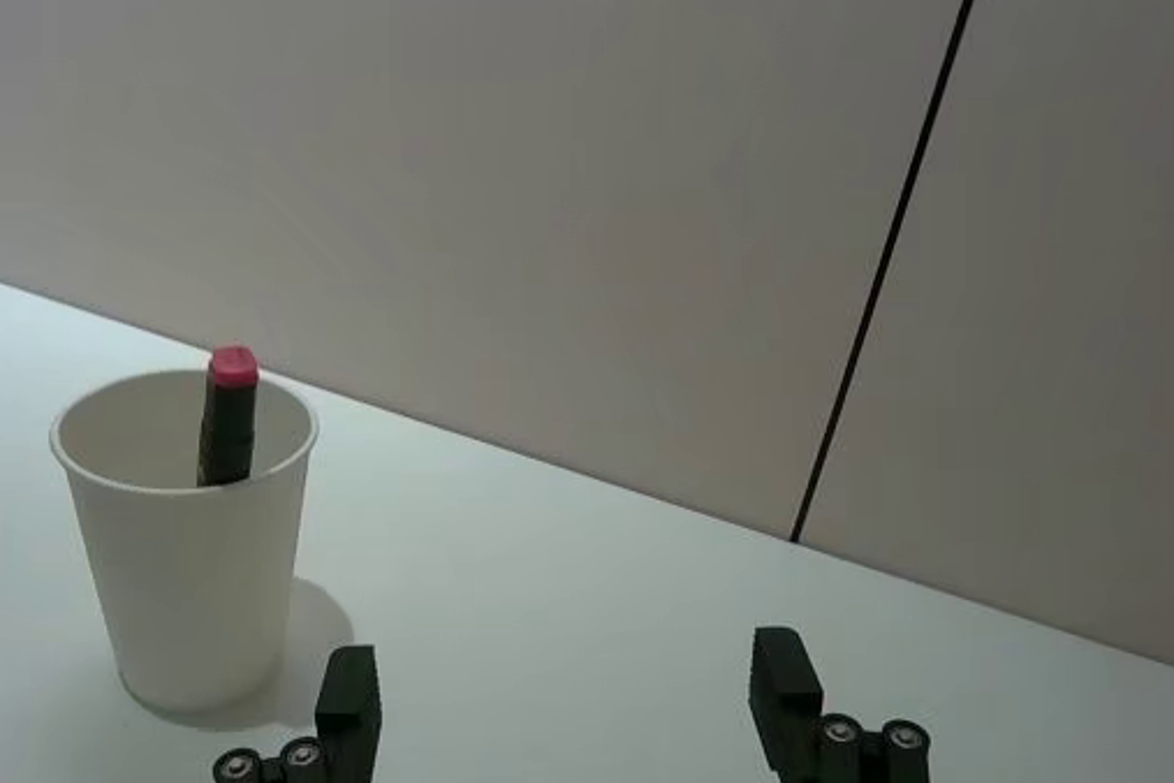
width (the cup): 0.074 meters
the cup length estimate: 0.130 meters
